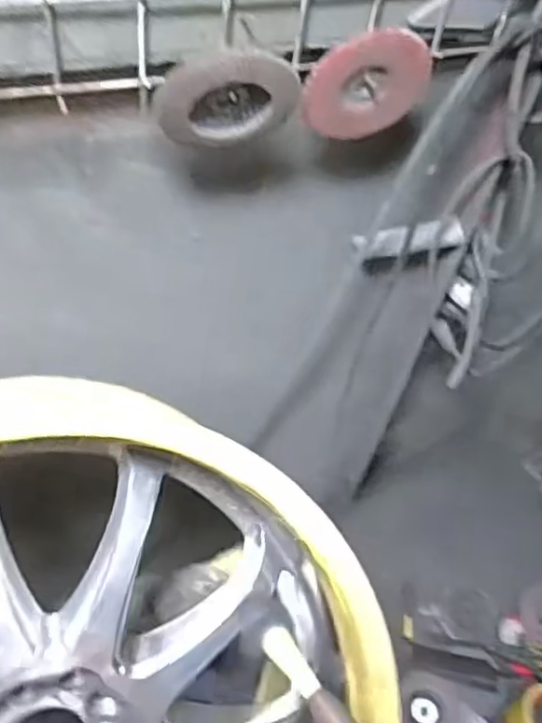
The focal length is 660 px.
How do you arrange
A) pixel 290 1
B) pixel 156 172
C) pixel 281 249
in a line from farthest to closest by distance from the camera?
pixel 281 249
pixel 156 172
pixel 290 1

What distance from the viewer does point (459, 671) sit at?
89.5 cm

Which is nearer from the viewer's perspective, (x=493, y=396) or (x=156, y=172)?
(x=156, y=172)

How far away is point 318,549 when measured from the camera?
45.1cm

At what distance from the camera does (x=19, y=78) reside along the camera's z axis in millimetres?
396

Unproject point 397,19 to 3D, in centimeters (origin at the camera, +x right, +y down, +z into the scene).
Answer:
(8.8, -23.8, 46.1)

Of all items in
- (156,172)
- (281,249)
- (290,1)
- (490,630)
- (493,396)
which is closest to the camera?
(290,1)

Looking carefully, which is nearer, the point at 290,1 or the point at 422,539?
the point at 290,1

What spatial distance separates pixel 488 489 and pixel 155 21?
2.940 feet

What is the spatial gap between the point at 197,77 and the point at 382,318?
42.7 cm

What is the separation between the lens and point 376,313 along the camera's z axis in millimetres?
763

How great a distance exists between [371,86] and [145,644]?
417 mm

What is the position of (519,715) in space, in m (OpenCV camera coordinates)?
(0.318, 0.455, 0.866)

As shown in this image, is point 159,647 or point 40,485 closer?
point 159,647

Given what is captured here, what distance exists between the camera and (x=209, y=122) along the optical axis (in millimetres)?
456

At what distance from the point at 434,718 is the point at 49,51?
87.6 cm

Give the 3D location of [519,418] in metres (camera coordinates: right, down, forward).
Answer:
(0.476, 0.108, 1.290)

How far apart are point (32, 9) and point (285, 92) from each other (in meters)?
0.162

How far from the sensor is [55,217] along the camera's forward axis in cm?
53.1

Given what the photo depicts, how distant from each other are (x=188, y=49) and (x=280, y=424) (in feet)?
1.835

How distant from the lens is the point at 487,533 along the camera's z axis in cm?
104.7

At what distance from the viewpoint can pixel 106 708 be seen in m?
0.464

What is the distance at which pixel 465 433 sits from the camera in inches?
44.14
